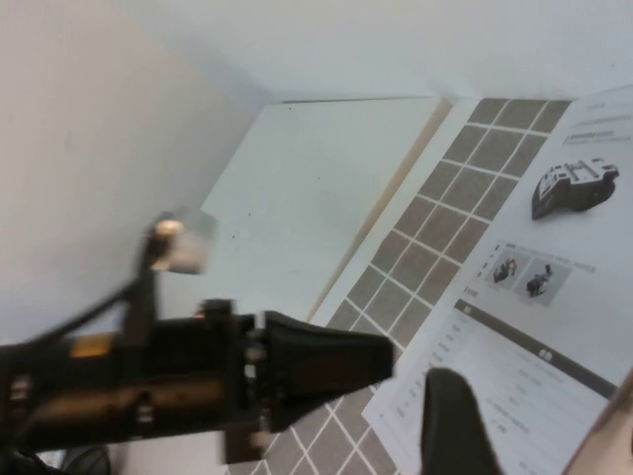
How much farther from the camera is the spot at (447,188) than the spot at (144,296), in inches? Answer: 8.5
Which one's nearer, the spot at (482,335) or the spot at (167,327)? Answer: spot at (167,327)
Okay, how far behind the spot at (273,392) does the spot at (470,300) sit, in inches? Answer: 4.7
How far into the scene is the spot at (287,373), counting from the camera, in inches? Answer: 11.7
